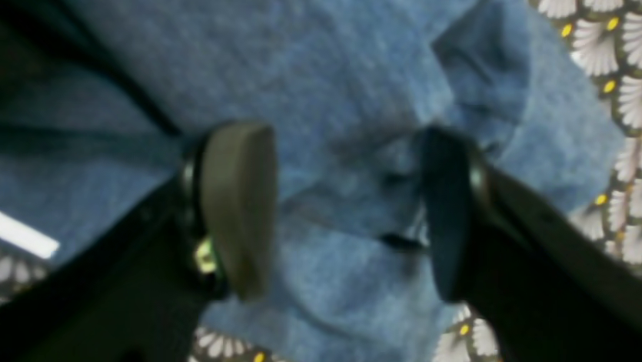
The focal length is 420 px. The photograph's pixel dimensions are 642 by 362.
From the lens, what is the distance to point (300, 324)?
0.169m

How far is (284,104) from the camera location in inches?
4.75

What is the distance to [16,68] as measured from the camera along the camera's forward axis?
0.392 ft

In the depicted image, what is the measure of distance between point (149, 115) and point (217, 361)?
0.102 meters

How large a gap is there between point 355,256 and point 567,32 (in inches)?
5.42

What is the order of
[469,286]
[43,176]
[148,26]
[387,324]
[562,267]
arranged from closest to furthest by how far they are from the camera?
[562,267] < [469,286] < [148,26] < [43,176] < [387,324]

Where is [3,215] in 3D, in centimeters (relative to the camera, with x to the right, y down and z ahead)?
(-9.6, 1.0, 13.3)

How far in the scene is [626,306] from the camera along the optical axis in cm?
5.4

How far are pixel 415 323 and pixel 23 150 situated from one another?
0.479 feet

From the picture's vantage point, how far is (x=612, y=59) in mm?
193

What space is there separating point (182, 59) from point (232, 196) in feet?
0.168

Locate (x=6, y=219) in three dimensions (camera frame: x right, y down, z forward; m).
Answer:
(-0.095, 0.012, 0.134)

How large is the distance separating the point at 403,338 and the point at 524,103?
0.099 meters

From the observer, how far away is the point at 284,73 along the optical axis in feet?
0.385

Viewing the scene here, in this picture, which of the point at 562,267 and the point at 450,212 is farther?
the point at 450,212

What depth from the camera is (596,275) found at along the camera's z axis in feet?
0.197

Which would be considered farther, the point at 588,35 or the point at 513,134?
the point at 588,35

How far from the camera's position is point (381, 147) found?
0.414ft

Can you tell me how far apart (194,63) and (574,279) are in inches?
3.94

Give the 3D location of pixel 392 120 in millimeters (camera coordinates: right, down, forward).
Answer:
(20, -17, 119)

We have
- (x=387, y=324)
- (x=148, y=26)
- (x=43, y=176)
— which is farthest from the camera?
(x=387, y=324)

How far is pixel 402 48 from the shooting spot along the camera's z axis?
0.371 ft

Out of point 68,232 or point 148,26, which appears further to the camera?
point 68,232
